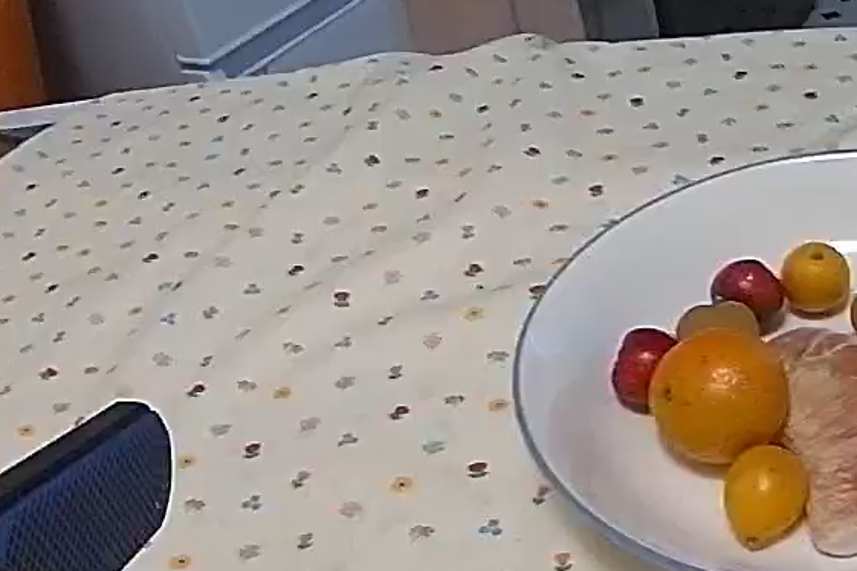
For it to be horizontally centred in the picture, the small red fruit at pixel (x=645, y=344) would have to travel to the left.
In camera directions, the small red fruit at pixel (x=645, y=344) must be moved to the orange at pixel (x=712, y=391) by 1.6 cm right, 0.7 cm down and 4.1 cm back.
